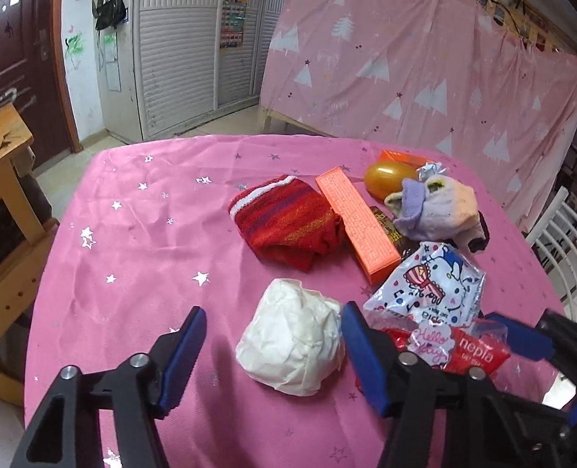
Operator: From this vantage point, how far off is point 391,281?
Robot: 14.8 centimeters
Operator: quick q: point 332,434 under 20 centimeters from the cam? Write 1 for yes and 0 for no.
Robot: 1
Operator: Who's farther from the camera here, point 259,74 or point 325,312?
Robot: point 259,74
Operator: Give me the range from the camera to point 400,312.
Robot: 13.2 centimeters
